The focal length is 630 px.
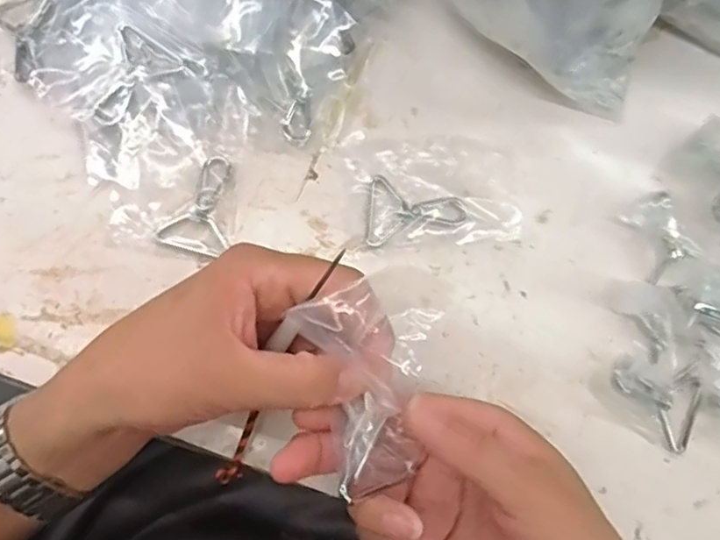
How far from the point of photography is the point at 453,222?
38.7cm

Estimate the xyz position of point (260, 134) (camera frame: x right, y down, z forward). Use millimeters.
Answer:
(-64, -87, 403)

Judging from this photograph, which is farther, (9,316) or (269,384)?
(9,316)

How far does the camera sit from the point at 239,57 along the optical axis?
15.40 inches

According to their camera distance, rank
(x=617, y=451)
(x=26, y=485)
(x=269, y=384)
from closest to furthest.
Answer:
1. (x=269, y=384)
2. (x=26, y=485)
3. (x=617, y=451)

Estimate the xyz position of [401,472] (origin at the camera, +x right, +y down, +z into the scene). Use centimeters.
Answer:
(2.0, 9.5, 29.4)

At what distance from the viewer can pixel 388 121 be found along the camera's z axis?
41.5cm

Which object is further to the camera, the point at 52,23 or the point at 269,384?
the point at 52,23

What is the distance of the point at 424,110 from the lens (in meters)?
0.417

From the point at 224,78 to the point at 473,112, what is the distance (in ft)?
0.535

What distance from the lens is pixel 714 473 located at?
0.360 m

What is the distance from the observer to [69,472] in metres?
0.302

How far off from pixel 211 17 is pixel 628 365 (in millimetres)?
323

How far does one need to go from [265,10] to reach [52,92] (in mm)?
147

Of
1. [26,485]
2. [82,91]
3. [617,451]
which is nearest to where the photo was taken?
[26,485]

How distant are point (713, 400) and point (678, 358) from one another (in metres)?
0.031

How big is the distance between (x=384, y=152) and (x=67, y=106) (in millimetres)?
204

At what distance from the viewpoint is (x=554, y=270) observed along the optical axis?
1.292ft

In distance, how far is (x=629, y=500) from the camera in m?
0.357

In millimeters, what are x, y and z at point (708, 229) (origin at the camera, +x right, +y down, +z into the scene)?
(219, -26, 388)

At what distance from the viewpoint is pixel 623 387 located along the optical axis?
0.350 meters

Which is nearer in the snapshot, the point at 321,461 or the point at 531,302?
the point at 321,461

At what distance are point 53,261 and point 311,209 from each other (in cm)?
16.2
